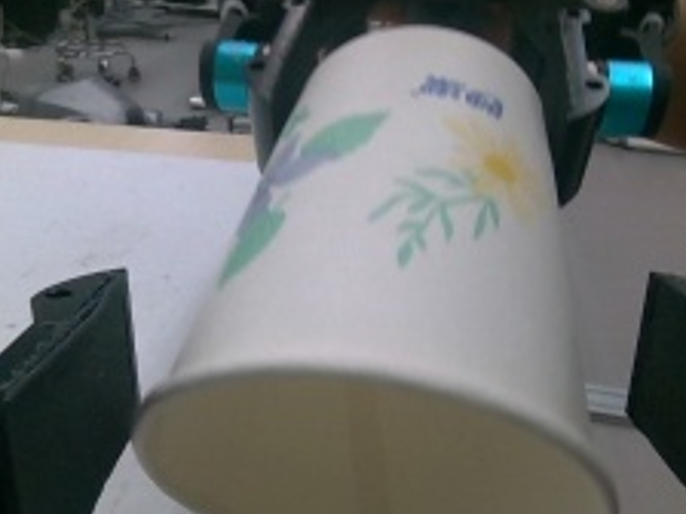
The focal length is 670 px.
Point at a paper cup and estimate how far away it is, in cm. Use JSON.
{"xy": [362, 423], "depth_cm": 8.2}
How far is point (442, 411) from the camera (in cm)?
7.8
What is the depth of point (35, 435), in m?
0.073
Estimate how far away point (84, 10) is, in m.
3.280
